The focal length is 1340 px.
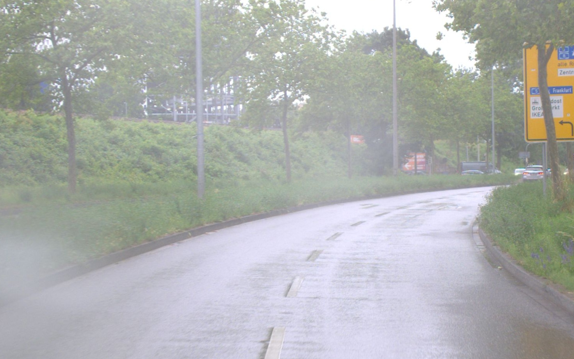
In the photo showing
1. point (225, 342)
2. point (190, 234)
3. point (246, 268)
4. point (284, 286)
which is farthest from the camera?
point (190, 234)

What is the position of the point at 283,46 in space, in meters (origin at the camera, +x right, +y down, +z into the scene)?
(-0.18, -6.65, 67.34)

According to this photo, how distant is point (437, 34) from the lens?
41857 mm

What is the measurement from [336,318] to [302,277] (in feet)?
15.7

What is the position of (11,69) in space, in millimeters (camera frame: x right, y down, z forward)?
(-10327, -4102, 50303)

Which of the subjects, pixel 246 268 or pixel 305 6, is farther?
pixel 305 6

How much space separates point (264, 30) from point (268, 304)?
51.9 metres

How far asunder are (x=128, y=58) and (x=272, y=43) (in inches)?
543

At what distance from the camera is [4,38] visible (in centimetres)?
5090

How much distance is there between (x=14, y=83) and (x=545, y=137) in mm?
22407

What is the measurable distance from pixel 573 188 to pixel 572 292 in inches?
728

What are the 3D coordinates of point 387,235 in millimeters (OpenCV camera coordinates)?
(3182, 1762, 42243)

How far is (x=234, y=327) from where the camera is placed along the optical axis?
12503 mm

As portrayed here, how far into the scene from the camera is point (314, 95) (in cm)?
7764

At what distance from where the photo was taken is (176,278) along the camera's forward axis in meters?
17.8

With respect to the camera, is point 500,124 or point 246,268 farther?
point 500,124

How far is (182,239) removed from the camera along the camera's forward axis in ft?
84.5

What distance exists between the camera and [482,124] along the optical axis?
41.9m

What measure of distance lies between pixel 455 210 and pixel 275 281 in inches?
993

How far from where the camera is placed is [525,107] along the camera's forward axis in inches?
1641

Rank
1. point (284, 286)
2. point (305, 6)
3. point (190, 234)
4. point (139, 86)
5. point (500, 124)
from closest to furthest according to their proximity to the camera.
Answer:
1. point (284, 286)
2. point (190, 234)
3. point (500, 124)
4. point (139, 86)
5. point (305, 6)

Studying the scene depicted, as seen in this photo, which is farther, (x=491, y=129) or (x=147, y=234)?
(x=491, y=129)

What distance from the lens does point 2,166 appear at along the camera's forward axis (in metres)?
75.8
